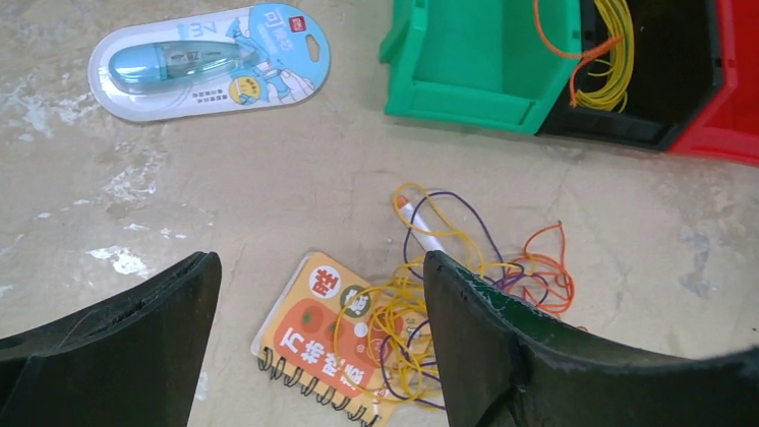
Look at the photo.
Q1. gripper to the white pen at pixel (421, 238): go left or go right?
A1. For the white pen at pixel (421, 238), it's right.

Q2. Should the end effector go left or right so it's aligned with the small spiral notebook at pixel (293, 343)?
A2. left

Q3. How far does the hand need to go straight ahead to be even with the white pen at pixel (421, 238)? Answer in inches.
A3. Something like 4.4 inches.

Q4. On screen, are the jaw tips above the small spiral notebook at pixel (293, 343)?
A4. Yes.

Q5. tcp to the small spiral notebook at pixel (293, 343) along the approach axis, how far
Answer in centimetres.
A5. 3.7 centimetres in the pointing direction.

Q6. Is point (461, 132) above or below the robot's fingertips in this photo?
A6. Point (461, 132) appears above the robot's fingertips in the photo.

